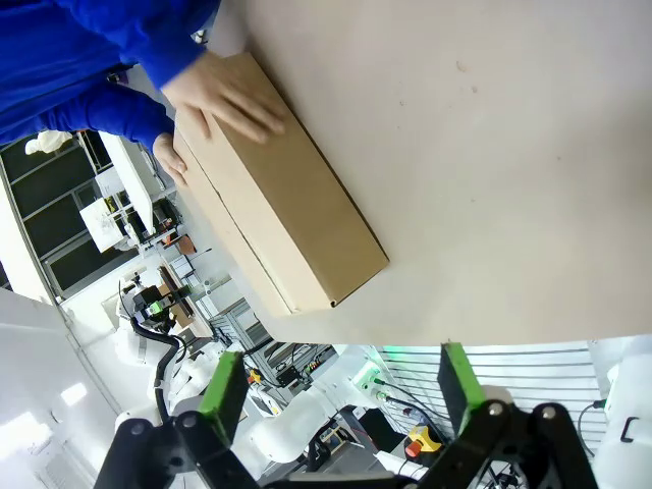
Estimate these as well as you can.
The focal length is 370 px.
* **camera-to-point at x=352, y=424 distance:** 227.9 cm.
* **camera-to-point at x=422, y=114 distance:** 32.0 cm.
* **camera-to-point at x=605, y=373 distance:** 41.9 cm.
